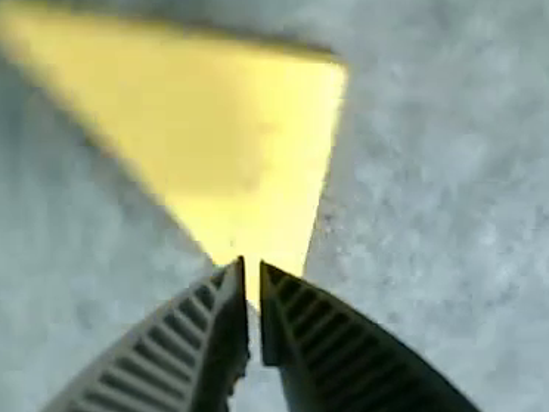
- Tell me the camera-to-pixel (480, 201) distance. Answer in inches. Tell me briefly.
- Relative to the camera, pixel (480, 201) sits at a depth of 5.9 in.
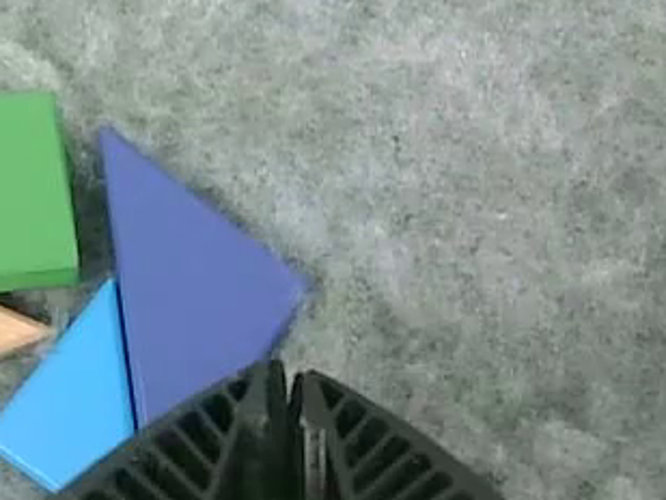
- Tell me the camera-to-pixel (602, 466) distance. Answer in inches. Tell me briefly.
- Relative to the camera, pixel (602, 466) sits at a depth of 7.2 in.
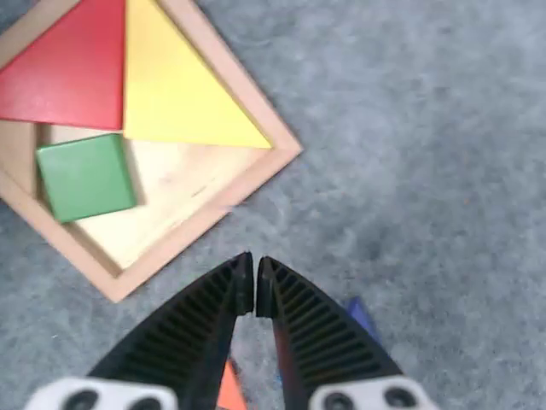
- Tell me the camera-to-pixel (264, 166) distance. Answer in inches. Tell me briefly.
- Relative to the camera, pixel (264, 166) sits at a depth of 7.5 in.
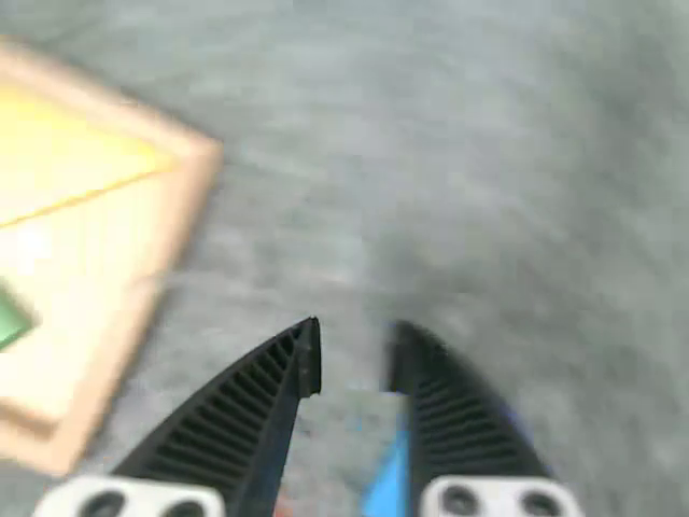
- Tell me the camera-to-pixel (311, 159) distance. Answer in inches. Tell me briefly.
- Relative to the camera, pixel (311, 159) sits at a depth of 6.3 in.
